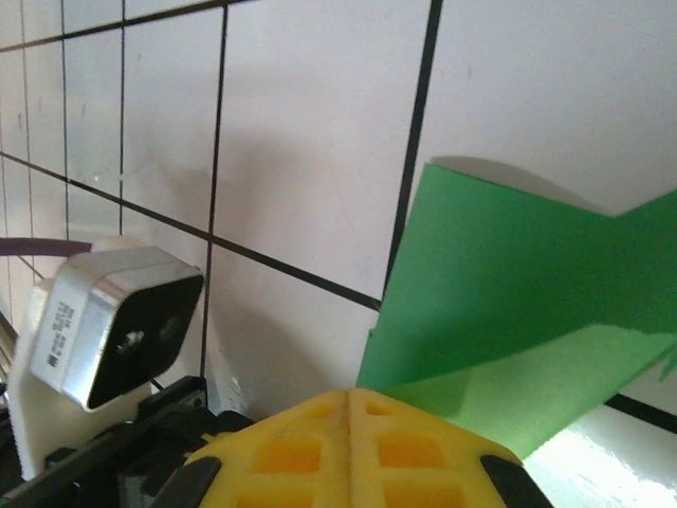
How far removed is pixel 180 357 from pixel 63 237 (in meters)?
0.189

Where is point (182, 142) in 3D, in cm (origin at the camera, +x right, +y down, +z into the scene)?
(-7.6, -5.7, 20.3)

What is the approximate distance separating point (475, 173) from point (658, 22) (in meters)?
0.046

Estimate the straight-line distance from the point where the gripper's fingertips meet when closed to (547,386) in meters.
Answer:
0.050

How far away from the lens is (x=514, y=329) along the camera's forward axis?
105 mm

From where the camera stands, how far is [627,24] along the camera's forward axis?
8.5cm

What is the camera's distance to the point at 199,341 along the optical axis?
21.0 centimetres

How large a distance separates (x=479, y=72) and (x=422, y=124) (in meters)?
0.020

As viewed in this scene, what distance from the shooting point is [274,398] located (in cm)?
17.5

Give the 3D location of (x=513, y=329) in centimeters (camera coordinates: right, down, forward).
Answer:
(4.4, 1.8, 10.5)

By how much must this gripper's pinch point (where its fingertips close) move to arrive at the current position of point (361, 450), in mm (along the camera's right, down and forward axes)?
(2, -4, -28)

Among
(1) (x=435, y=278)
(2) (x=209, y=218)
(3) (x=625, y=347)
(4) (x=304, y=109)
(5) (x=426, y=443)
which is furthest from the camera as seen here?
(2) (x=209, y=218)

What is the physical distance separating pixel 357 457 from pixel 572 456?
0.223 feet

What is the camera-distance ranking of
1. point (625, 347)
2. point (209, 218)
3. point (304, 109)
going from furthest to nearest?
point (209, 218)
point (304, 109)
point (625, 347)

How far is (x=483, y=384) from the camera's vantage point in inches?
4.42

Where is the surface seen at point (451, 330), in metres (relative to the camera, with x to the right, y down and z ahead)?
(0.032, 0.020, 0.117)

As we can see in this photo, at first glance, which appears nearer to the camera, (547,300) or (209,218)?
(547,300)

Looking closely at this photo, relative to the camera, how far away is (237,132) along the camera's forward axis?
0.174m

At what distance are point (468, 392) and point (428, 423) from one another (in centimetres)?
4.8

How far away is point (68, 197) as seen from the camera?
0.320m

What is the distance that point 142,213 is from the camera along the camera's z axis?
9.41 inches

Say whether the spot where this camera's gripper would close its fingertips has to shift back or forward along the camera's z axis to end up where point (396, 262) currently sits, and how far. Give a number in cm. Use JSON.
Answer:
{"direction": "forward", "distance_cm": 3.4}

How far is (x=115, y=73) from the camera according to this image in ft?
0.802

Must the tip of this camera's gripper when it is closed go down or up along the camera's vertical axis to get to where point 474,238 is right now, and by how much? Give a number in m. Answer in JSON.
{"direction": "up", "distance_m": 0.040}

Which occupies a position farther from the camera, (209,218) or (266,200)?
(209,218)

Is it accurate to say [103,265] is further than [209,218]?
No

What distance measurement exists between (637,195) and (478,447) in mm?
63
